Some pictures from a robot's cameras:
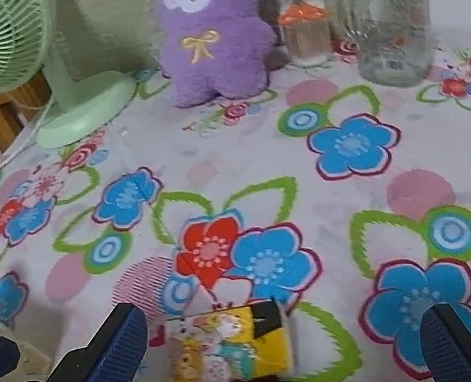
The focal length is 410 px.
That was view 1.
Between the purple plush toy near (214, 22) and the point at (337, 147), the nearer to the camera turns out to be the point at (337, 147).
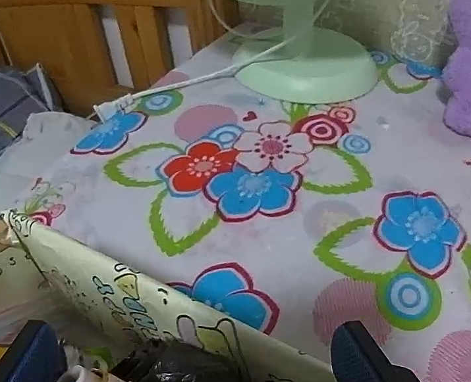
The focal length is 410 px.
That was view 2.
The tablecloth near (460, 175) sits 33 cm from the camera.
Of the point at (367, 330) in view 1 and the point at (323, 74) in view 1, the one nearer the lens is the point at (367, 330) in view 1.
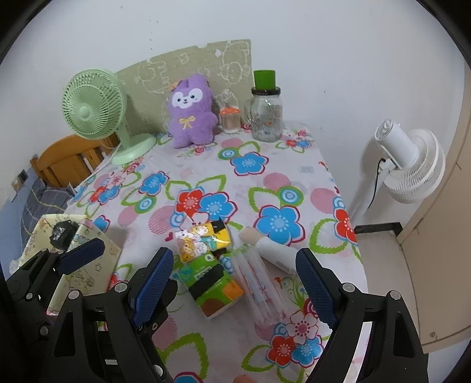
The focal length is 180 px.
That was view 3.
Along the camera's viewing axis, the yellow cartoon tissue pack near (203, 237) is 24 cm out.
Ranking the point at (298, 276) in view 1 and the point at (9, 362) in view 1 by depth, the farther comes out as the point at (298, 276) in view 1.
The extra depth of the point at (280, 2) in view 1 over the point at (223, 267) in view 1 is 21 cm.
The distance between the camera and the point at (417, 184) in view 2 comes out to 32 cm.
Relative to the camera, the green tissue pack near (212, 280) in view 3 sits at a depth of 20 cm.
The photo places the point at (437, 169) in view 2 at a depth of 34 cm.
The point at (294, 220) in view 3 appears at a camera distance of 28 cm.
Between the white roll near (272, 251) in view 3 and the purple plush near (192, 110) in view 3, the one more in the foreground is the white roll.
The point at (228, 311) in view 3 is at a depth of 19 cm.
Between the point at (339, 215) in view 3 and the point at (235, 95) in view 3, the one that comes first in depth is the point at (339, 215) in view 3.
